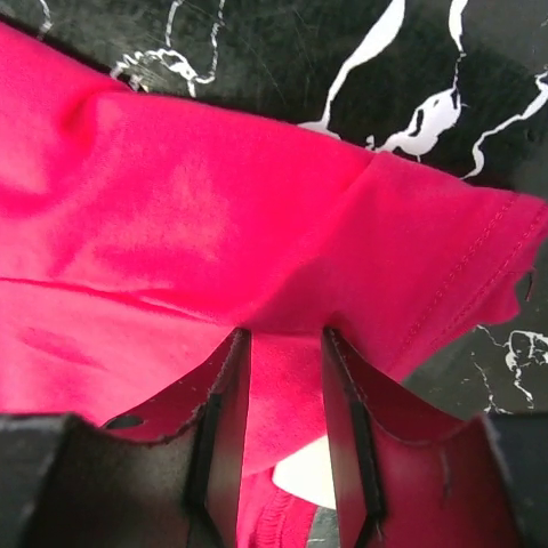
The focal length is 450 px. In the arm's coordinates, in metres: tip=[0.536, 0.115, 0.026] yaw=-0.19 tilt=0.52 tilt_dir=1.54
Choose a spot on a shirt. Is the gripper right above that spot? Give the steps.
Shirt: at (207, 228)
Going straight down, the gripper lands at: (284, 337)
Gap right in the image ≈ -0.023 m
Gap up in the image ≈ 0.036 m
Image right, in the arm's axes = (cos(yaw), sin(yaw)) = (cos(-0.19), sin(-0.19)) = (0.982, -0.189)
Image up, in the arm's axes = (-sin(yaw), cos(yaw)) = (0.189, 0.982)
Move = gap right × image right + gap up × image up = -0.023 × (0.982, -0.189) + 0.036 × (0.189, 0.982) = (-0.016, 0.040) m
Goal = tip + move = (0.536, 0.115) + (-0.016, 0.040) = (0.520, 0.155) m
Length of the move = √((-0.016)² + 0.040²) = 0.043 m
Lined up (within 0.02 m)? 0.043 ≥ 0.02, so no
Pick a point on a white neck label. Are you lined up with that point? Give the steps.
White neck label: at (303, 473)
Going straight down, the gripper lands at: (284, 337)
Gap right in the image ≈ 0.007 m
Gap up in the image ≈ -0.056 m
Image right, in the arm's axes = (cos(yaw), sin(yaw)) = (cos(-0.19), sin(-0.19)) = (0.982, -0.189)
Image up, in the arm's axes = (-sin(yaw), cos(yaw)) = (0.189, 0.982)
Move = gap right × image right + gap up × image up = 0.007 × (0.982, -0.189) + (-0.056) × (0.189, 0.982) = (-0.004, -0.056) m
Goal = tip + move = (0.536, 0.115) + (-0.004, -0.056) = (0.532, 0.059) m
Length of the move = √((-0.004)² + (-0.056)²) = 0.056 m
Lined up (within 0.02 m)? 0.056 ≥ 0.02, so no
